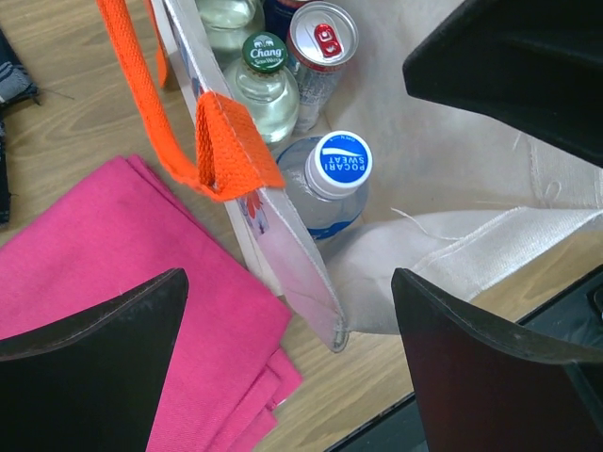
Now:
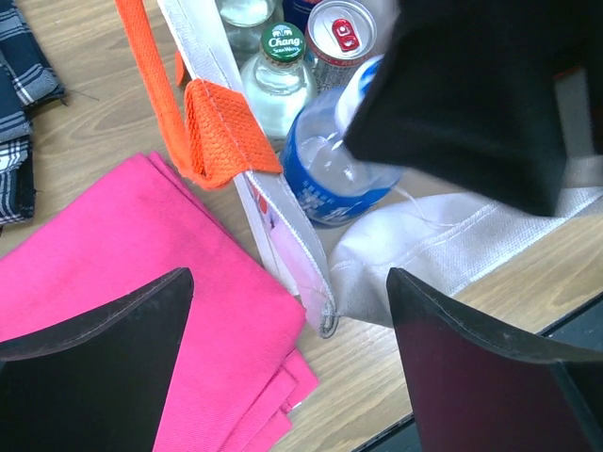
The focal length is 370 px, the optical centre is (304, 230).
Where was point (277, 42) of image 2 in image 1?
[259, 53]
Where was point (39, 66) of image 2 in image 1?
[8, 64]
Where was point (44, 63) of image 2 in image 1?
[14, 60]
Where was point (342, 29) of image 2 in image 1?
[324, 34]
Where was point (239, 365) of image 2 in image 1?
[225, 366]
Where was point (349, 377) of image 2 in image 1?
[332, 373]
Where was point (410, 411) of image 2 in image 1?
[391, 403]
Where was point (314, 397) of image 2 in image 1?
[298, 394]
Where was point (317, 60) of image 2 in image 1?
[299, 65]
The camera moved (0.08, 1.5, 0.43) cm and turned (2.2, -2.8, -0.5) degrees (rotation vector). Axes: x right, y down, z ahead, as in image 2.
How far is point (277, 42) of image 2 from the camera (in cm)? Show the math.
In image 1: (259, 53)
Lens distortion: small
With the camera's turn undone = (259, 53) rotated by (-2.2, 2.8, 0.5) degrees = (279, 71)
Disparity in y = 71 - 42 = 29 px
Pixels from centre = 71 - 230 = -159 px
Depth = (focal length · move down - pixels from centre · move ahead) / disparity = (370 · 1.5 - (-159) · 0.43) / 29 = (555 - (-68.37)) / 29 = 623.37 / 29 = 21.5 cm
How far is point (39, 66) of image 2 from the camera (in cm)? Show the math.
In image 1: (8, 64)
Lens distortion: small
With the camera's turn undone = (8, 64) rotated by (-2.2, 2.8, 0.5) degrees = (42, 84)
Disparity in y = 84 - 66 = 18 px
Pixels from centre = 84 - 230 = -146 px
Depth = (focal length · move down - pixels from centre · move ahead) / disparity = (370 · 1.5 - (-146) · 0.43) / 18 = (555 - (-62.78)) / 18 = 617.78 / 18 = 34.3 cm
